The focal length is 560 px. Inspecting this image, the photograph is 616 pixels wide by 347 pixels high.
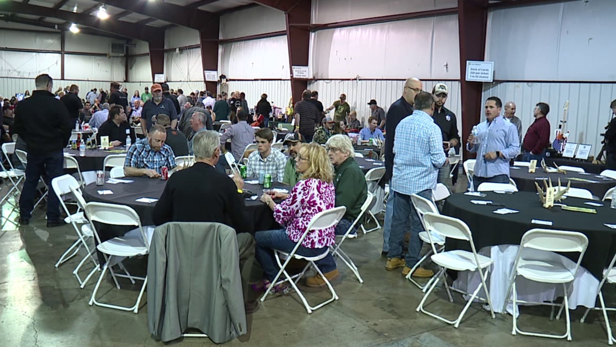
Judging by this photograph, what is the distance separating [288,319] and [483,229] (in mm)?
1490

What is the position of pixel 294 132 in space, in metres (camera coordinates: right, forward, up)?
(-0.25, 10.39, 0.77)

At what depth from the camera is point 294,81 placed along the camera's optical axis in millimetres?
15250

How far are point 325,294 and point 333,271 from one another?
25 centimetres

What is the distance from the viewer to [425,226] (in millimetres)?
3996

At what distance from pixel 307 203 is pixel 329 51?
37.4 feet

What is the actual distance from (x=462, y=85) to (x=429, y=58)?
1515 millimetres

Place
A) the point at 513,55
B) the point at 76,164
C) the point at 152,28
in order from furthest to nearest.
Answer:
the point at 152,28 → the point at 513,55 → the point at 76,164

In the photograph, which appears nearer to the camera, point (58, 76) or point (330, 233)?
point (330, 233)

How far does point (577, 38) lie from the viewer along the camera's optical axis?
9.20m

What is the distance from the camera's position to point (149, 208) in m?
3.86

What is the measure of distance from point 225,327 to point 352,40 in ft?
38.0

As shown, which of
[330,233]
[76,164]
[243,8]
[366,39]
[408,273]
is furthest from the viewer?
[243,8]

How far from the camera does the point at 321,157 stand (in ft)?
12.8

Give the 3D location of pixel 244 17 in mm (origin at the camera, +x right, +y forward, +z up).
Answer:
(-2061, 18094, 5077)

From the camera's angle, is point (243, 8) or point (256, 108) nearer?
point (256, 108)

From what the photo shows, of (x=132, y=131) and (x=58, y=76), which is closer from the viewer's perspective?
(x=132, y=131)

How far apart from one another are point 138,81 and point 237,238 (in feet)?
82.5

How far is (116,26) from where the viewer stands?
22562 mm

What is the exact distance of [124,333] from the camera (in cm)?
347

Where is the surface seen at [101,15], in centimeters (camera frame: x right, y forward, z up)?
(-651, 1753, 498)

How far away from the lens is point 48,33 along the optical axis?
25.3 metres

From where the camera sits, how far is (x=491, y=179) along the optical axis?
5.77 metres
